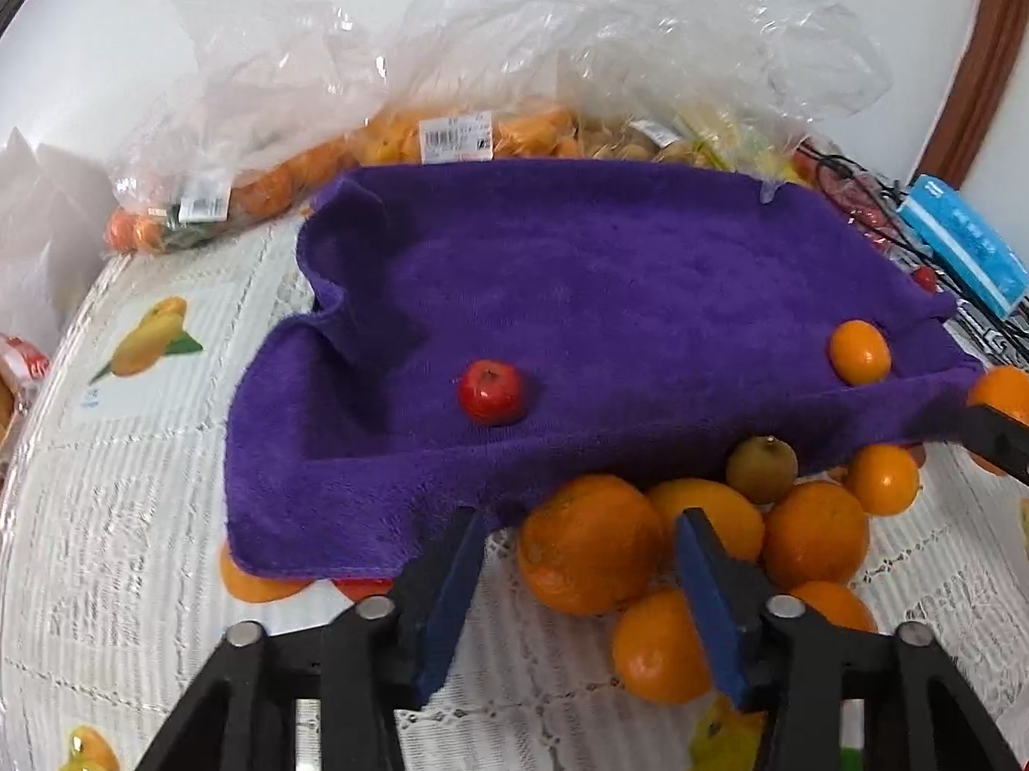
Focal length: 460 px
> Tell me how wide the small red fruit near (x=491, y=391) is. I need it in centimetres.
~2.3 centimetres
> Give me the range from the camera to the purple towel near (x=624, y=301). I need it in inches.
~9.0 inches
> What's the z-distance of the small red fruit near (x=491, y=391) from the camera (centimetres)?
~15.8 centimetres
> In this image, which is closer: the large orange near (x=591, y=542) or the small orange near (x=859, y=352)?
the large orange
